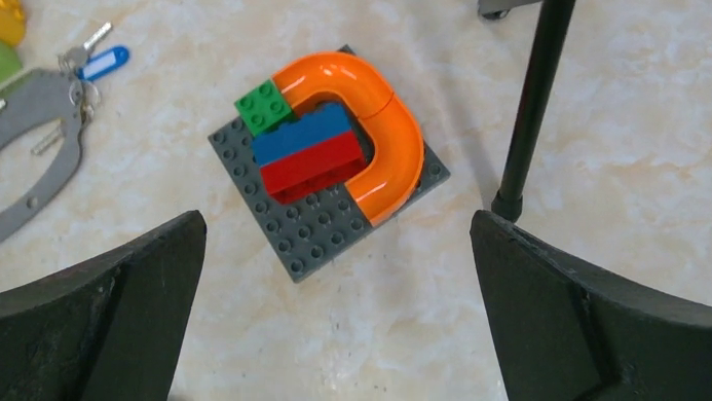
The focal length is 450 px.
1. Is the metal key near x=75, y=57 right or left of the gripper's fingertips from this viewpoint?
left
2. What horizontal direction, left or right, takes the metal key to the orange round block near x=329, y=76 in this picture?
right
3. If the gripper travels 85 mm the way it's pointing, do its fingertips pass the point level with the orange round block near x=329, y=76?
no
